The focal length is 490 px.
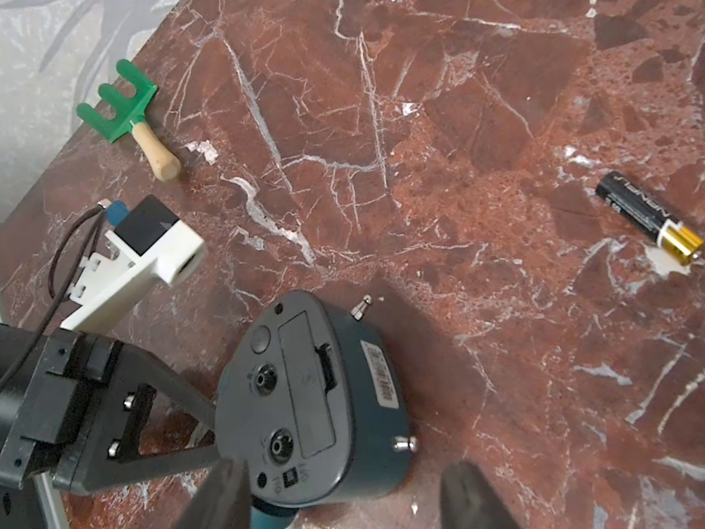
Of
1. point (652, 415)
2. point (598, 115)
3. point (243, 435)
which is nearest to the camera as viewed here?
point (652, 415)

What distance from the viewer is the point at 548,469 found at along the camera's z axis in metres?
0.23

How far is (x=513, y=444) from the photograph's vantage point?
0.23 meters

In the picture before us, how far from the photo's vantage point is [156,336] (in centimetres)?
36.5

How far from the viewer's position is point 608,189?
0.772 ft

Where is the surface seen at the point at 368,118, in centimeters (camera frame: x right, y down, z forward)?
(1.1, -9.7, 33.8)

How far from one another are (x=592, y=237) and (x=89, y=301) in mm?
267

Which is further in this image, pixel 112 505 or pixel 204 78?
pixel 204 78

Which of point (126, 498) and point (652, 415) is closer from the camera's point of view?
point (652, 415)

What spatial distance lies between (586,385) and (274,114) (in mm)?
283

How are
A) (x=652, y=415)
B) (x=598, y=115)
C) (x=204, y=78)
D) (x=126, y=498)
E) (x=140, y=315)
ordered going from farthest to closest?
(x=204, y=78) → (x=140, y=315) → (x=126, y=498) → (x=598, y=115) → (x=652, y=415)

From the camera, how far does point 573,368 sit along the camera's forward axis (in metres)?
0.23

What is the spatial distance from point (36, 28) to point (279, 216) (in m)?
0.42

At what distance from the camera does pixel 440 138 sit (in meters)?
0.30

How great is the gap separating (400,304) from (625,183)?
0.13 metres

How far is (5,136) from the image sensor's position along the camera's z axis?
22.07 inches

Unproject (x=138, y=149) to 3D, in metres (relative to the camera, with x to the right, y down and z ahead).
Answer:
(-0.209, -0.105, 0.463)

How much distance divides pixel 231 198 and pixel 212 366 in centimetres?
11.9

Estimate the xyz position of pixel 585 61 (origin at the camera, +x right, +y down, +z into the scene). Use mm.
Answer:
(134, -110, 275)

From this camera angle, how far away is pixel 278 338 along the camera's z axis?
0.24 meters

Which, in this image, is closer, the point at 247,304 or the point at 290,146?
the point at 247,304

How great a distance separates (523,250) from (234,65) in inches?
12.37

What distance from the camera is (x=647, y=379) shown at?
21.7 cm
